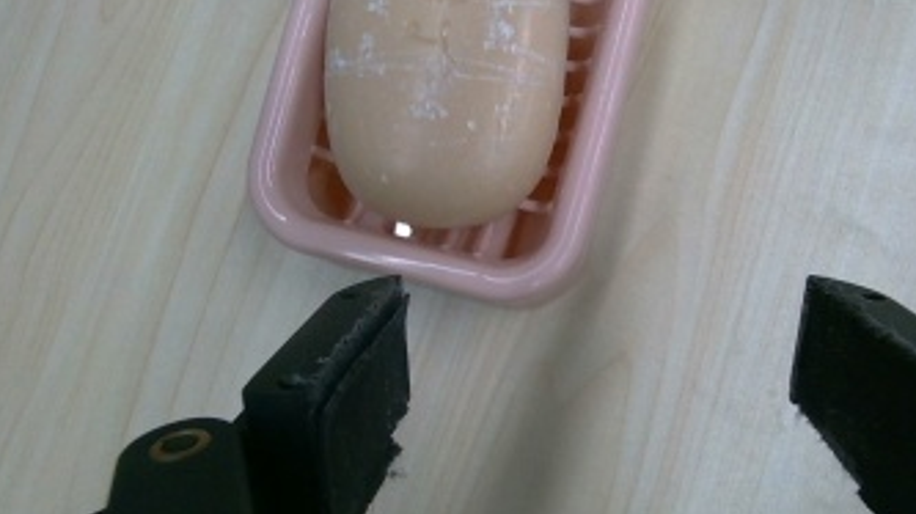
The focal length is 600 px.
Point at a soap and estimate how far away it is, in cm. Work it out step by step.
Position in the image: (446, 15)
Edge pixels: (325, 87), (562, 87)
Span in the image = 562 - 325 = 237 px
True span ≈ 5.4 cm
Distance = focal length · true span / span in the image = 600 · 5.4 / 237 = 13.7 cm
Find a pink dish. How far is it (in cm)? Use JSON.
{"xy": [507, 259], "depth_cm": 14.4}
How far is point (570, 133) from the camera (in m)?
0.152
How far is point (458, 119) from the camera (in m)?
0.132
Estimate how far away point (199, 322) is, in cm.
17.6
